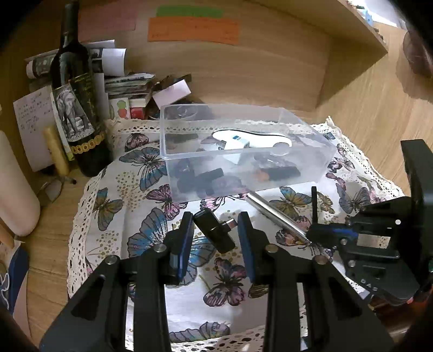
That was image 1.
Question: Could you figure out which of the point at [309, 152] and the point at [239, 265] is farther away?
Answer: point at [309, 152]

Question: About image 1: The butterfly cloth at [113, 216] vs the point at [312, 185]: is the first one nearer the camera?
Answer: yes

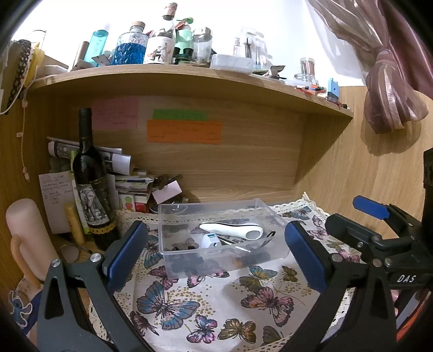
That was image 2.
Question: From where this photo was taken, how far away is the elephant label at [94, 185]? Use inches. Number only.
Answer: 9.4

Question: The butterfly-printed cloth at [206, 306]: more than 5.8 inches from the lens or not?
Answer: yes

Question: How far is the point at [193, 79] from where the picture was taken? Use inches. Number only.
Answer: 9.4

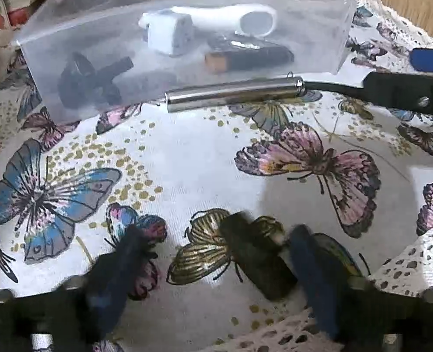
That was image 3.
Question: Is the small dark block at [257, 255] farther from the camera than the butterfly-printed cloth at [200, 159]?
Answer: no

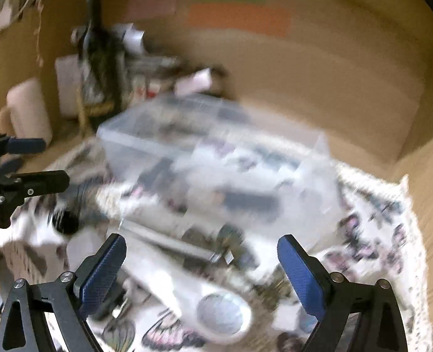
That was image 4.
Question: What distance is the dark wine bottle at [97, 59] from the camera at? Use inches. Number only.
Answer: 9.2

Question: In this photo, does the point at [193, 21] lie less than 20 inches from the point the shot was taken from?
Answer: yes

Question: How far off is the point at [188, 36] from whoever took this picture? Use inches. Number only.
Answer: 13.1

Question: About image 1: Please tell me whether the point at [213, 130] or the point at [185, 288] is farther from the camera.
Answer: point at [213, 130]

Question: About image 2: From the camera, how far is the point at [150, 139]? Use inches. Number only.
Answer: 16.6

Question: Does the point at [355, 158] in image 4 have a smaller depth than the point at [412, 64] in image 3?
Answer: no

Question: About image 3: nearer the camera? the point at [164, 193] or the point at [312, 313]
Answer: point at [312, 313]

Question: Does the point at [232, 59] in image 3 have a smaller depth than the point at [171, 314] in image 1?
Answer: no

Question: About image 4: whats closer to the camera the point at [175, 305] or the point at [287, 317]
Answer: point at [175, 305]

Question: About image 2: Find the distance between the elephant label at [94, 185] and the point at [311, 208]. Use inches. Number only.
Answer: 23.8

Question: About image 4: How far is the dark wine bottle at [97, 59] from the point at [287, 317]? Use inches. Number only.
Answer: 16.8

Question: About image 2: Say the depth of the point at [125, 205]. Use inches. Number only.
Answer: 13.4

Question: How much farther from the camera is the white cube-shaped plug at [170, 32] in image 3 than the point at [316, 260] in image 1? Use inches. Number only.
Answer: 3.4

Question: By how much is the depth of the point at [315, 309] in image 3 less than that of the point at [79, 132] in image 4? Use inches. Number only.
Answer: 10.1

